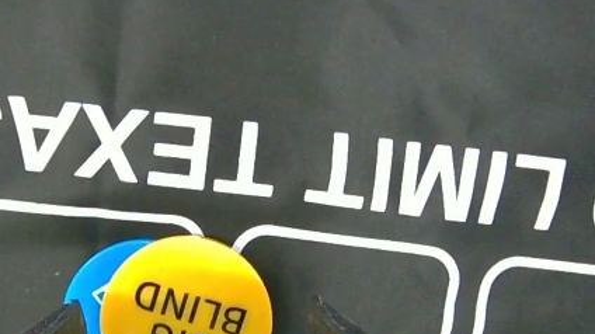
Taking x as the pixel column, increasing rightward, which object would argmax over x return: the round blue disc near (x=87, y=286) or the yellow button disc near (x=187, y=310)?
the yellow button disc
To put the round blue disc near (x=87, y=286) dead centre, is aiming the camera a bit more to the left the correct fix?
yes
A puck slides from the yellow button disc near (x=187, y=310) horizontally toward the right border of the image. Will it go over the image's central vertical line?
yes
